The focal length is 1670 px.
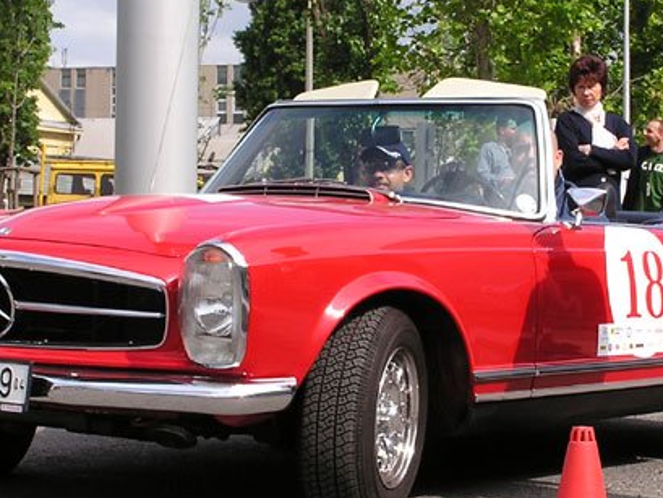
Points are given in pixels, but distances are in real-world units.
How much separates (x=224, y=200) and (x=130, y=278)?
1081mm

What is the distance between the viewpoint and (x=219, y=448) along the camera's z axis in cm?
782

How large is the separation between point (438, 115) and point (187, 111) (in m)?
7.27

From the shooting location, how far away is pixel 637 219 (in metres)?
7.95

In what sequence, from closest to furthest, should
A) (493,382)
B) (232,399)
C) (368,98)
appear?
(232,399)
(493,382)
(368,98)

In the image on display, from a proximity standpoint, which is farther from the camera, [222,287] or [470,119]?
[470,119]

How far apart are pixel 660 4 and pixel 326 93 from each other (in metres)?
48.6

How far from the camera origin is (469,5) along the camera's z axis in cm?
3761

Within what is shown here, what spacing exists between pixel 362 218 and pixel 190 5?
319 inches

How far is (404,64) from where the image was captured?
40065mm

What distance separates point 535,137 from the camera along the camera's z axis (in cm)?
701

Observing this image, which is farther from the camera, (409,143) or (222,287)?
(409,143)

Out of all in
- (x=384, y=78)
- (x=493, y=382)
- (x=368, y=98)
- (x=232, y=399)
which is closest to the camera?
(x=232, y=399)

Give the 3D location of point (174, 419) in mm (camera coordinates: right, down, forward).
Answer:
(-518, 561, 5510)

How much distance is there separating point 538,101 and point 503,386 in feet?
4.87

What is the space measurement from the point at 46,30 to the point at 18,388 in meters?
47.1

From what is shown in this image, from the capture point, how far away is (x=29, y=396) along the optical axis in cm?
549

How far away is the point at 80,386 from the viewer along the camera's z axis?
5.40 metres

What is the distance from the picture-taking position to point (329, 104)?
7336 millimetres

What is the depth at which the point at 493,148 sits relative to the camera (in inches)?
275

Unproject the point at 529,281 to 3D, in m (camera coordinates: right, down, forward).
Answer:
(0.76, 0.12, 6.38)

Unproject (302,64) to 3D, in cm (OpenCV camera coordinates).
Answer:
(-98, -620, 5596)

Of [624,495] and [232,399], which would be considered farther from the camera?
[624,495]
